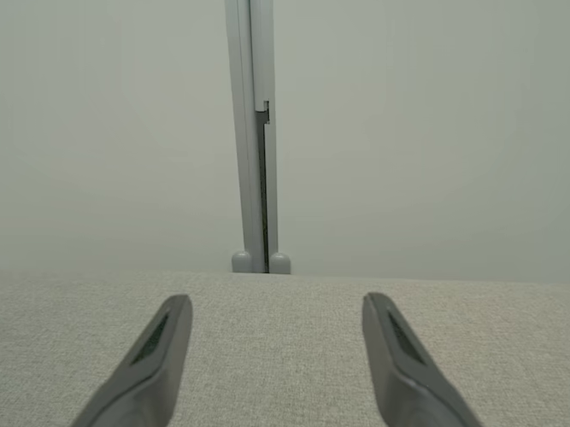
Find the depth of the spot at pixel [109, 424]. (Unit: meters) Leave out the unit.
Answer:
0.064
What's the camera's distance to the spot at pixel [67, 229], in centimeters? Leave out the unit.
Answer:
79.3
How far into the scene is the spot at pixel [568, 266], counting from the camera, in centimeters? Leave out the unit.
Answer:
73.0
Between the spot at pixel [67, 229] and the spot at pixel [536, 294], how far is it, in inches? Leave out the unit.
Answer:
30.1
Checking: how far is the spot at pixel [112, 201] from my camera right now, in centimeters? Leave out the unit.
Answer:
76.3
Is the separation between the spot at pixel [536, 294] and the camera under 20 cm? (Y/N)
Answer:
N
